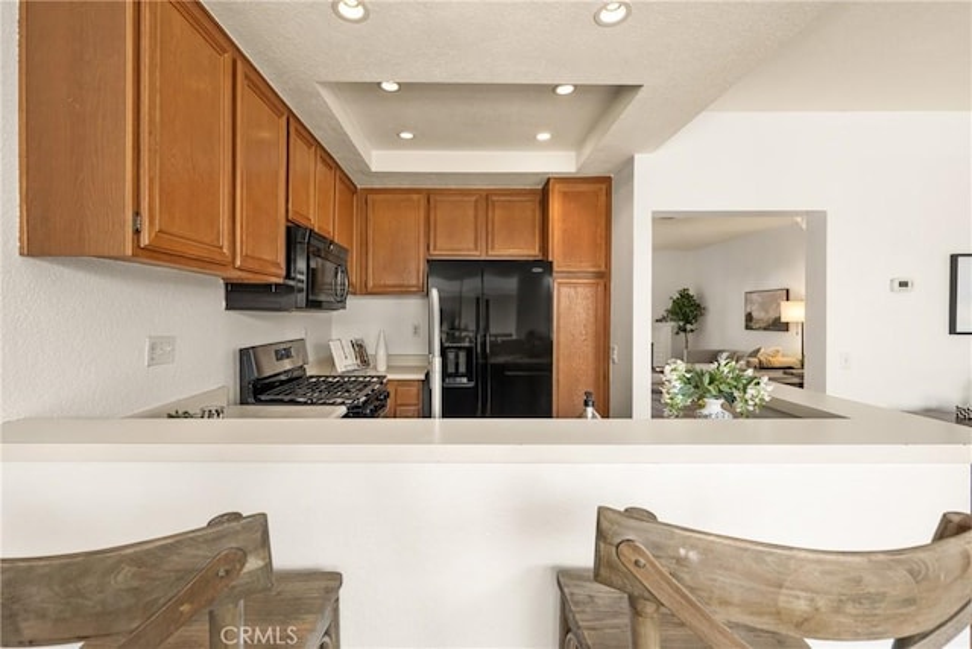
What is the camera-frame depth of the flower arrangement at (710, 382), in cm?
158.0
